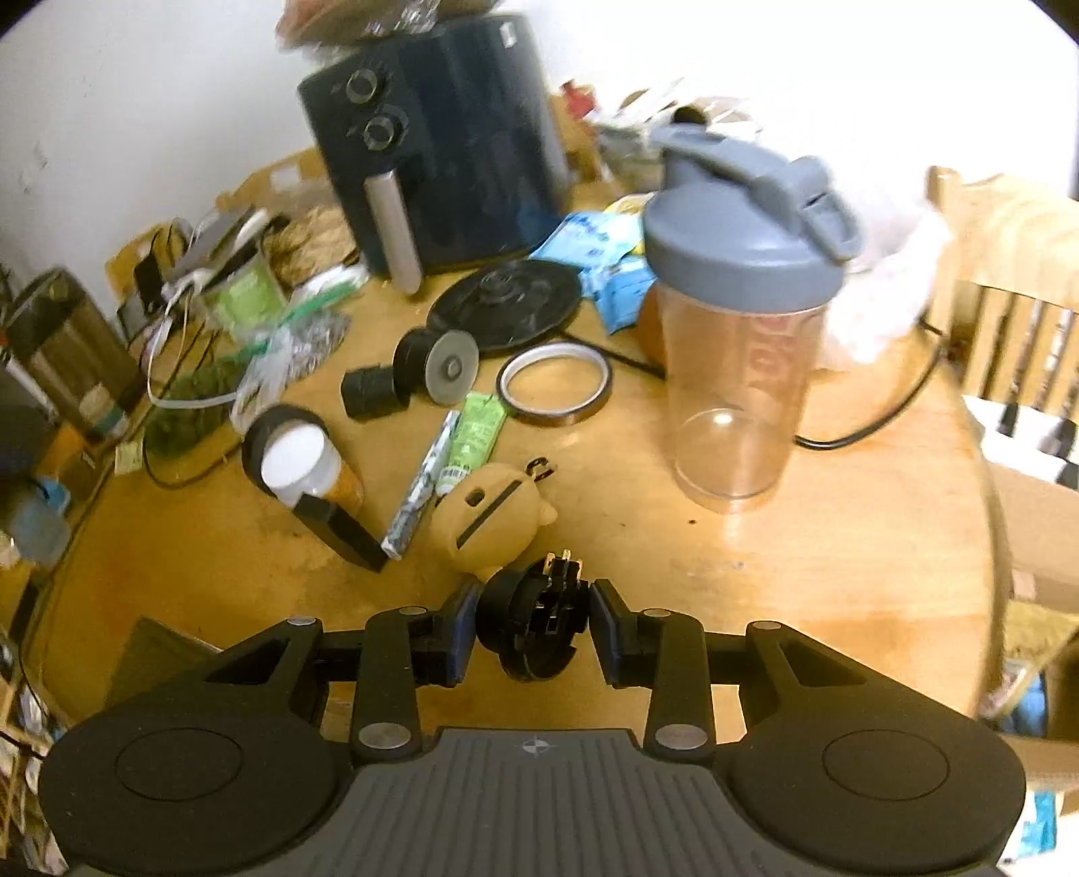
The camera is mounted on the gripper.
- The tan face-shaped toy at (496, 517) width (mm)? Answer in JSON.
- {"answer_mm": 70}
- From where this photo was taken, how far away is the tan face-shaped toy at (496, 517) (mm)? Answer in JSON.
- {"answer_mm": 278}
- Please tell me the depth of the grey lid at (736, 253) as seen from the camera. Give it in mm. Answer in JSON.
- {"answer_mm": 150}
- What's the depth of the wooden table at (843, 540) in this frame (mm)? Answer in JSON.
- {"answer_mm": 254}
